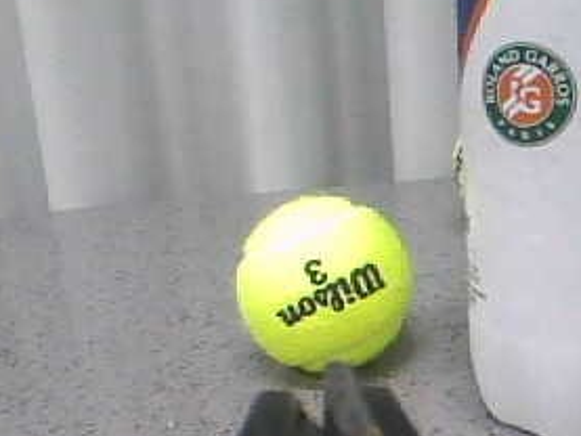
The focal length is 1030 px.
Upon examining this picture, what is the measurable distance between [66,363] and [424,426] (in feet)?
0.54

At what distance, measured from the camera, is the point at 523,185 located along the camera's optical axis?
0.988ft

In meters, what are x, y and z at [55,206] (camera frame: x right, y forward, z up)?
(-0.155, 0.683, 0.008)

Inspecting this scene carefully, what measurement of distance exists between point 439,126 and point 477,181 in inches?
13.72

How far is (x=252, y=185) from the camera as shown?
679mm

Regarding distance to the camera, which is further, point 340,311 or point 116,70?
point 116,70

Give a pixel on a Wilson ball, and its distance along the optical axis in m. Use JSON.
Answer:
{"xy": [321, 284], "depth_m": 0.367}

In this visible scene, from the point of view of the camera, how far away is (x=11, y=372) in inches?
16.93

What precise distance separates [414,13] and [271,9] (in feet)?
0.29

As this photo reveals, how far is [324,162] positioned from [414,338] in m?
0.28

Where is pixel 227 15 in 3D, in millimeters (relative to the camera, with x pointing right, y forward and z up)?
(-39, 647, 127)

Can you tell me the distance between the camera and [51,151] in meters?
0.67

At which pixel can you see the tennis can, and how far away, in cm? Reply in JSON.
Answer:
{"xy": [573, 122], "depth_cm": 28.9}

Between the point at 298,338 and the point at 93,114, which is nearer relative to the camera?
the point at 298,338

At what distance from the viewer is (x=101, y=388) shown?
15.93 inches

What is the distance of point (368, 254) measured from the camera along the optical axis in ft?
1.23

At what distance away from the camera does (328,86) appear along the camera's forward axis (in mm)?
675

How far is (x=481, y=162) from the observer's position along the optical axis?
0.31 meters
